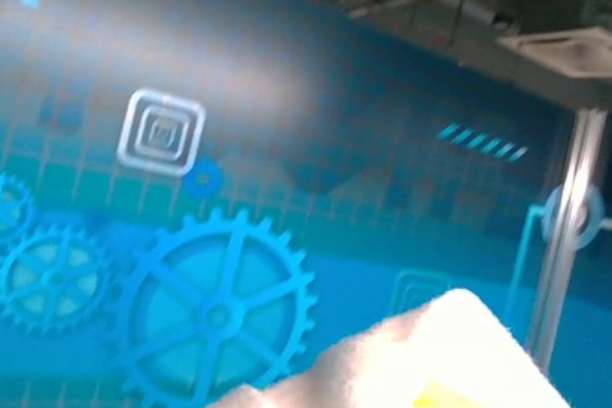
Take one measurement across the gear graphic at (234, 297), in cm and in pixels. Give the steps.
Physical size ≈ 26.7 cm
Endpoints: (112, 342), (308, 271)
Size in the image = √((308 − 112)² + (342 − 271)²) = 208 px
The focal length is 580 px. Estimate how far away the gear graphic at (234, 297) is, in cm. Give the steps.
Depth = focal length × physical size / size in the image = 580 × 26.7 / 208 = 74.5 cm
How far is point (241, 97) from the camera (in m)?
0.743
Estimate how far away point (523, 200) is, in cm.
102.4
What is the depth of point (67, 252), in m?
0.659
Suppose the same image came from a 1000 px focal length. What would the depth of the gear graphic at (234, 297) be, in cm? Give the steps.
Depth = focal length × physical size / size in the image = 1000 × 26.7 / 208 = 128.4 cm
